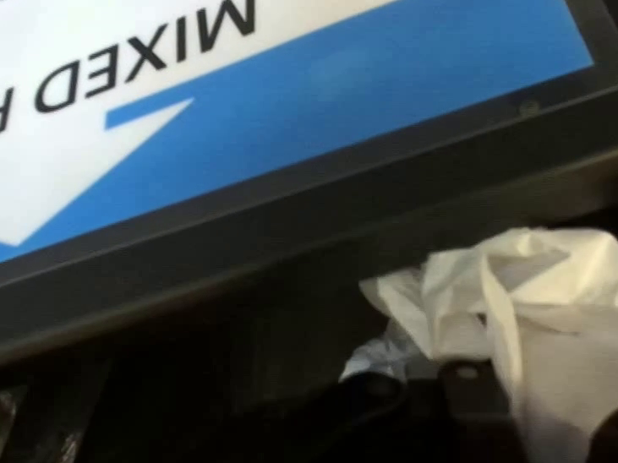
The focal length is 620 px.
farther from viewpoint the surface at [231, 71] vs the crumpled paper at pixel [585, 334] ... The surface at [231, 71]
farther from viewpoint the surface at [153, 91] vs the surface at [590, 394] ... The surface at [153, 91]
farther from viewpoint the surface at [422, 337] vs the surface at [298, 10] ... The surface at [298, 10]
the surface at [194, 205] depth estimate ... 143mm
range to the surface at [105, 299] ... 142mm
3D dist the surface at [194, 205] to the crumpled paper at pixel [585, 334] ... 90mm
